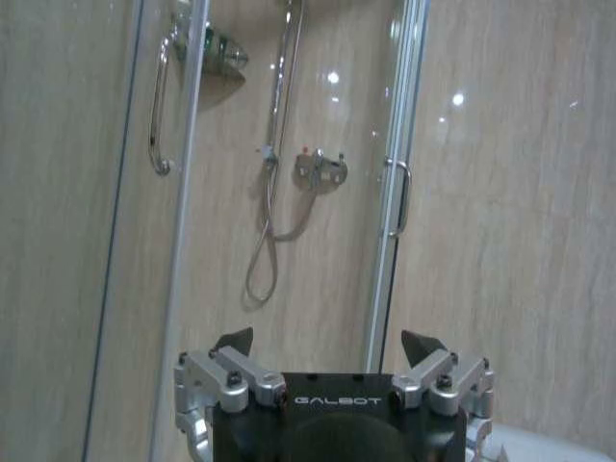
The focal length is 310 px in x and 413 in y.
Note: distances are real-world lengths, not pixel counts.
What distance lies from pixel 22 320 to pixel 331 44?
1197 millimetres

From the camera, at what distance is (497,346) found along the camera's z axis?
1.205 meters

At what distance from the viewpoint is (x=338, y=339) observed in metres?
1.243

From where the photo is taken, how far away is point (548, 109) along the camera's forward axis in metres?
1.239

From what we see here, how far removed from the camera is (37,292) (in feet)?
2.416

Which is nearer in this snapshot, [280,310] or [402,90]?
[402,90]

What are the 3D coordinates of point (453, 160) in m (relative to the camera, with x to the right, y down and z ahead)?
(0.561, -0.215, 1.255)

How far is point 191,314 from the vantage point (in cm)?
128.7

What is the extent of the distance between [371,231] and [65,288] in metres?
0.972

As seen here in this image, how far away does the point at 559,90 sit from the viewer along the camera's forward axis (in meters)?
1.236

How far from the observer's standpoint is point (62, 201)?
29.78 inches

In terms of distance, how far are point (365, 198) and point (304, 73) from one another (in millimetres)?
465

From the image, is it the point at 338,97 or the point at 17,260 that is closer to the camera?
the point at 17,260

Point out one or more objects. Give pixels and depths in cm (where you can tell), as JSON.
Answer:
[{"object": "glass door", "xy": [144, 242]}, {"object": "shower mixer", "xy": [320, 170], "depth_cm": 125.6}]

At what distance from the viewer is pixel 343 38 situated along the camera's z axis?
1305mm

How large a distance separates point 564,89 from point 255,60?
48.62 inches

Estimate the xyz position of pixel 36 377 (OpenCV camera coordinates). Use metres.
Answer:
(-0.676, 0.267, 0.764)

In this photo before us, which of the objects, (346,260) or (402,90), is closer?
(402,90)
